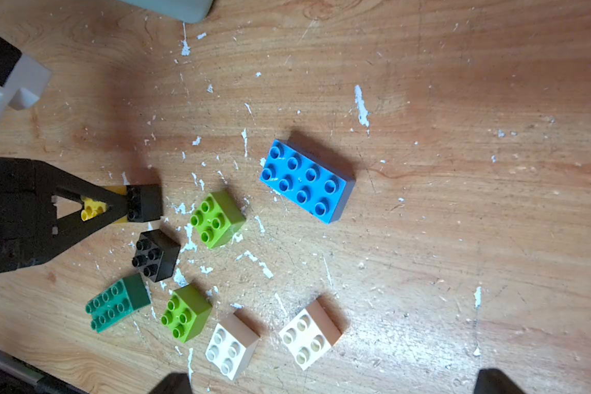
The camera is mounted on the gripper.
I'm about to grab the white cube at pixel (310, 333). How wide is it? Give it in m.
~0.037 m

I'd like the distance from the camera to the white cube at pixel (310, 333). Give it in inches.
~9.8 in

